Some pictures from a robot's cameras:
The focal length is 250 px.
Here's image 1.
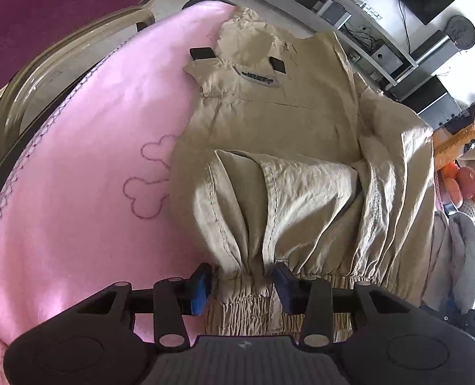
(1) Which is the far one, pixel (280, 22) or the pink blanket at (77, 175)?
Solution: Pixel (280, 22)
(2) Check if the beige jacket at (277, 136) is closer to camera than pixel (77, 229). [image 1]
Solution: Nope
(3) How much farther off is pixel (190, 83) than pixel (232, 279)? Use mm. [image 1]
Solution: Approx. 88 mm
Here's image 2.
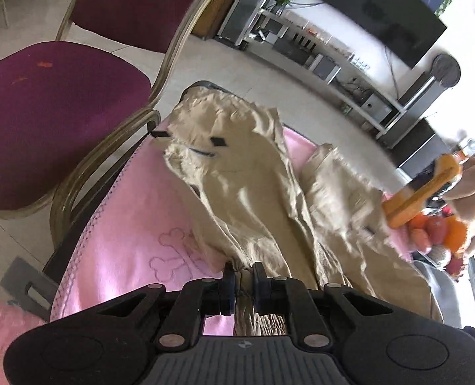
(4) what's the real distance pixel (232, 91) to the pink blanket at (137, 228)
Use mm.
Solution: Approx. 1415 mm
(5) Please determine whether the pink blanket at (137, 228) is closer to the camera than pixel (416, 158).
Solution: Yep
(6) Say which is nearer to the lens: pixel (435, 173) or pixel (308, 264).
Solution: Pixel (308, 264)
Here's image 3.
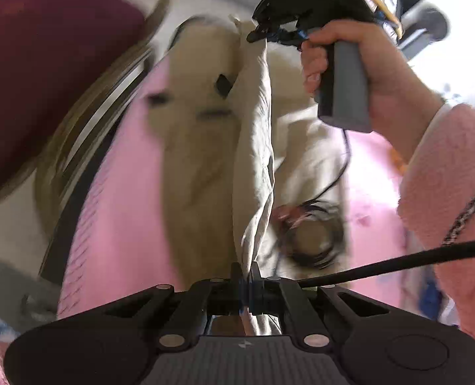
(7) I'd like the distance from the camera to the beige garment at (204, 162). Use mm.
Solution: Approx. 236 mm
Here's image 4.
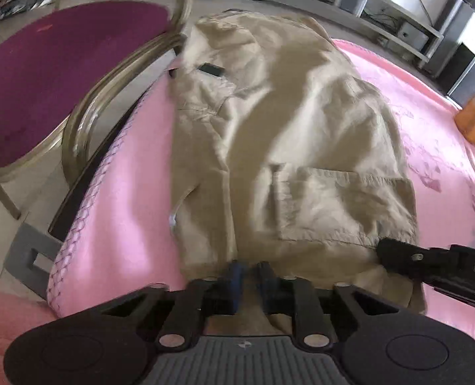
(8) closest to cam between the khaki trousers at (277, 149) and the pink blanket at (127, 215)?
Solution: The pink blanket
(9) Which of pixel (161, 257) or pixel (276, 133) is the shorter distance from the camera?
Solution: Pixel (161, 257)
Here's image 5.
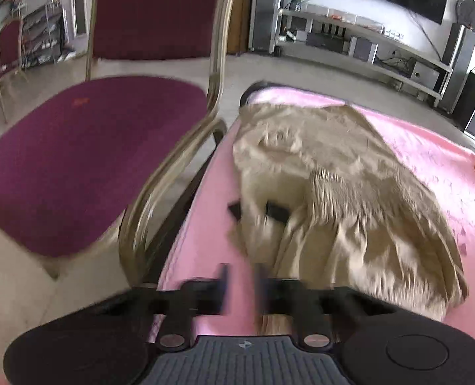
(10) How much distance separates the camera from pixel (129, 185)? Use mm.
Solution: Approx. 249 mm
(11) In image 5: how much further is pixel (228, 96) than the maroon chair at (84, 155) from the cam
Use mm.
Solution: Approx. 1110 mm
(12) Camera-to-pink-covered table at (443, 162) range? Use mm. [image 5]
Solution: Approx. 389 mm
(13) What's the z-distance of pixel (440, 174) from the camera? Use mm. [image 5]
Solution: Approx. 357 mm
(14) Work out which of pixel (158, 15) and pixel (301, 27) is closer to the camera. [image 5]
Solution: Pixel (158, 15)
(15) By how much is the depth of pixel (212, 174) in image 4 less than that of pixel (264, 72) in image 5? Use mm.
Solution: 1547 mm
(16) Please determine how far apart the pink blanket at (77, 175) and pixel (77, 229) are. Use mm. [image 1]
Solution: Approx. 36 mm
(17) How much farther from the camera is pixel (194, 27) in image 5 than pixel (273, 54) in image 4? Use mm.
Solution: 89 mm
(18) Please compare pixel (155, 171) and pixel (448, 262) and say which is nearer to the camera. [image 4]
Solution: Pixel (448, 262)
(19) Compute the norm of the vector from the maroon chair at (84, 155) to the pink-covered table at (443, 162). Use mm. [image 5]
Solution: Approx. 638 mm
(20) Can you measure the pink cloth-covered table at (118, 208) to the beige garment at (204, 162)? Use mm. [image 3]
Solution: Approx. 93 mm
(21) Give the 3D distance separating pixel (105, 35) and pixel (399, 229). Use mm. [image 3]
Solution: Approx. 570 mm
